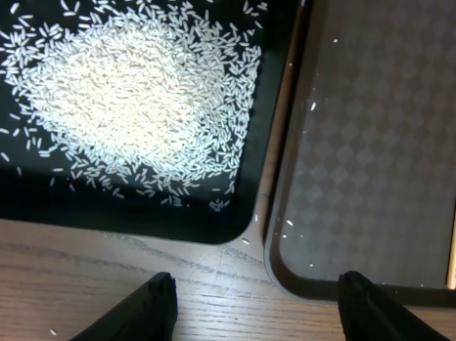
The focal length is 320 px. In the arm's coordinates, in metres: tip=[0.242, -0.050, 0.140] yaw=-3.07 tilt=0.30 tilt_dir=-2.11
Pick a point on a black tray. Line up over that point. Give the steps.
Black tray: at (24, 200)
Where the gripper would land: (219, 180)
Error right in the picture ~ -0.131 m
Error up in the picture ~ -0.008 m
Picture right, in the arm's axes = (cos(yaw), sin(yaw)) = (cos(-3.07), sin(-3.07)) = (-0.997, -0.072)
Picture up, in the arm's axes = (-sin(yaw), cos(yaw)) = (0.072, -0.997)
Move = error right * picture right + error up * picture up = -0.131 * (-0.997, -0.072) + (-0.008) * (0.072, -0.997) = (0.130, 0.017) m
Goal = tip + move = (0.242, -0.050) + (0.130, 0.017) = (0.372, -0.033) m
Length of the move = sqrt(0.130**2 + 0.017**2) = 0.131 m
Lined up before moving (within 0.02 m)? 0.131 >= 0.02, so no
